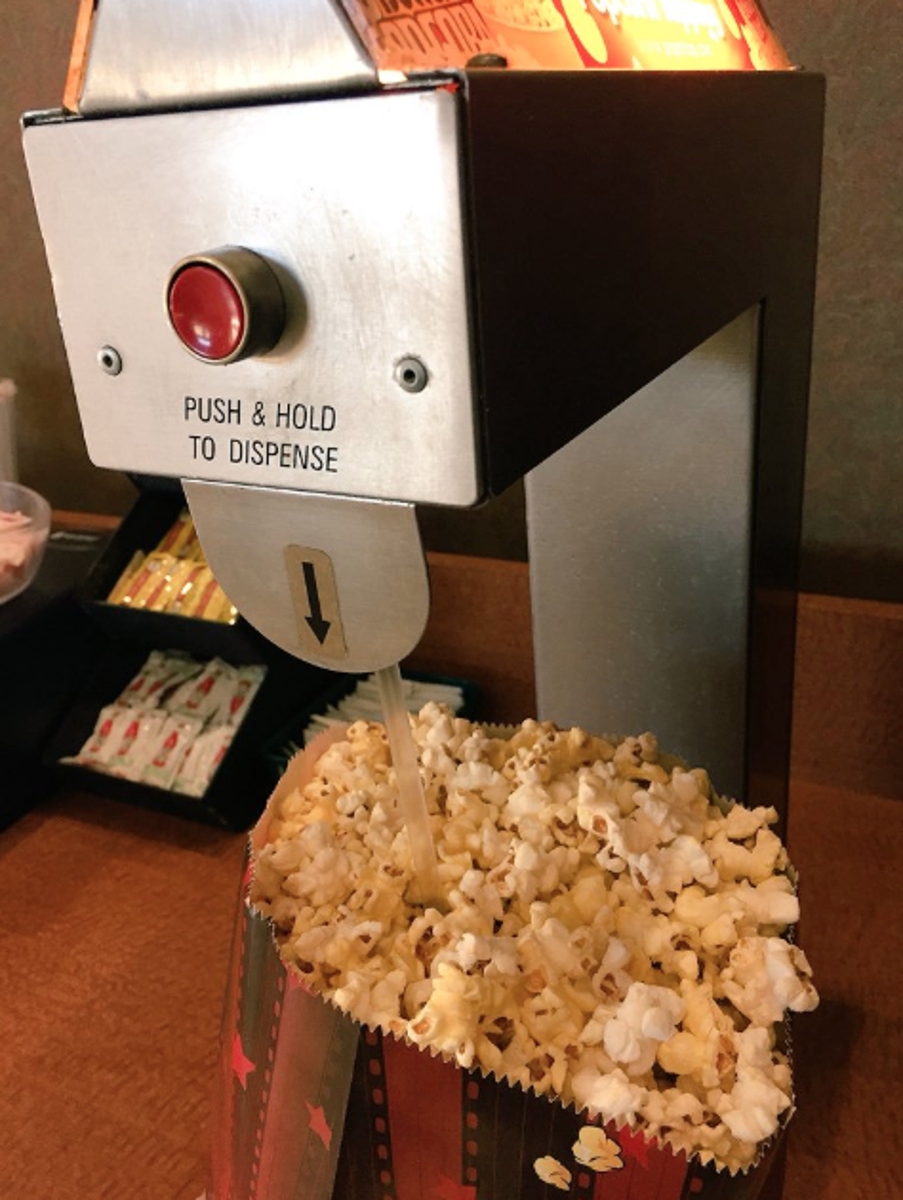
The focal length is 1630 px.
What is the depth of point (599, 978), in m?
0.553
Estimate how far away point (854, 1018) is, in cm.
70.8
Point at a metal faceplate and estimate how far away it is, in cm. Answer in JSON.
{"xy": [326, 267], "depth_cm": 43.2}
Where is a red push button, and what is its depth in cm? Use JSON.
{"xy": [225, 305], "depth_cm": 42.9}
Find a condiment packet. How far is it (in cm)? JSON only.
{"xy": [159, 679], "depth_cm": 93.9}
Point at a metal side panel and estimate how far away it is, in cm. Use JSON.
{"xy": [652, 560], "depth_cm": 64.8}
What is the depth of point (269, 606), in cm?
48.2
